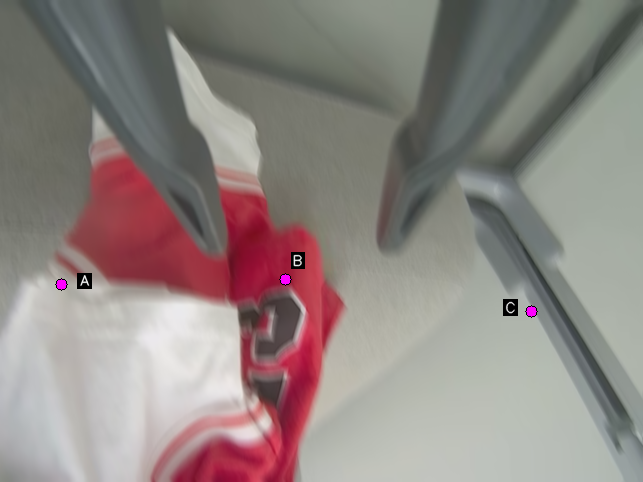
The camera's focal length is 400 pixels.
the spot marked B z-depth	22.1 cm
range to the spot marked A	16.3 cm
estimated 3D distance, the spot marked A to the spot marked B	11.0 cm
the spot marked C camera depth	65.4 cm
